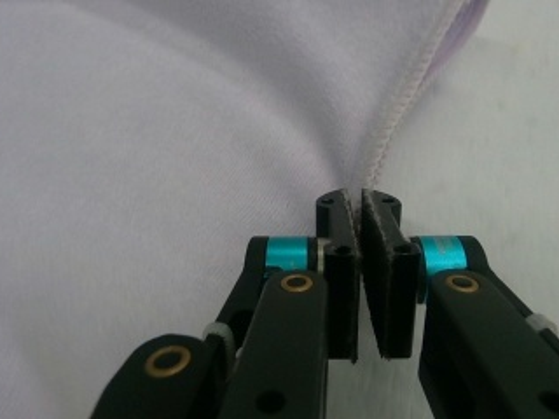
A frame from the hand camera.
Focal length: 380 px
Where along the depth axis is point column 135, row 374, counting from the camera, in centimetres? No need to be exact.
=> ~6 cm
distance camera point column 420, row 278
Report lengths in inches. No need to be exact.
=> ~3 in
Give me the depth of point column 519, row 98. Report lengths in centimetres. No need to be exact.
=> ~13 cm
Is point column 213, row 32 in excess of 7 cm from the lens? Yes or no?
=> Yes
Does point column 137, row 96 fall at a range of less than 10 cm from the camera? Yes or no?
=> No
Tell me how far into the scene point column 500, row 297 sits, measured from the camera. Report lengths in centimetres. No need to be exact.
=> ~6 cm
